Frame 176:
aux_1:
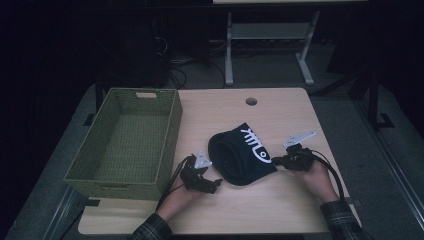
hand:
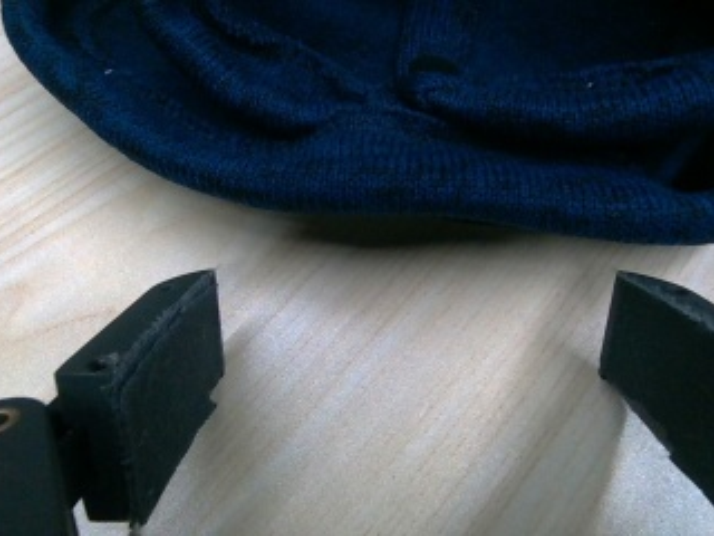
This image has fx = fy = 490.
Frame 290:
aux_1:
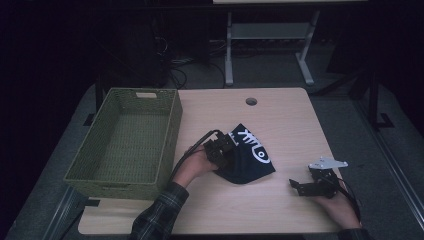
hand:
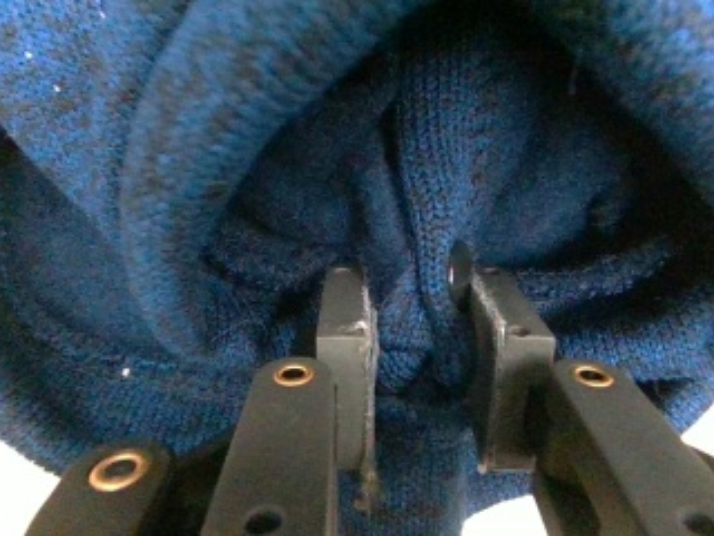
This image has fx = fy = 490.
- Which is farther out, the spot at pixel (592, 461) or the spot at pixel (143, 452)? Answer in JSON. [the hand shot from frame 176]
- {"answer": "spot at pixel (592, 461)"}
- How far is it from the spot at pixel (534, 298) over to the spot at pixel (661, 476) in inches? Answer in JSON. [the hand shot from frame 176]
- {"answer_in": 1.8}
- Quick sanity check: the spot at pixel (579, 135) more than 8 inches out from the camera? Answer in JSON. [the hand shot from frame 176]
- {"answer": false}
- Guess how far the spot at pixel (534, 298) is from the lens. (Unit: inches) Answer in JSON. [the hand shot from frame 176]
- {"answer_in": 4.5}
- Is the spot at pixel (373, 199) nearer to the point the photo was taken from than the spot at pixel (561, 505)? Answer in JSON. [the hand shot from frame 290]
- {"answer": false}
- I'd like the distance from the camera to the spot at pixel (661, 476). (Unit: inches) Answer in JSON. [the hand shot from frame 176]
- {"answer_in": 3.8}
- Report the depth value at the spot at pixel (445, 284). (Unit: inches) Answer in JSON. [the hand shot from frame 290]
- {"answer_in": 3.6}
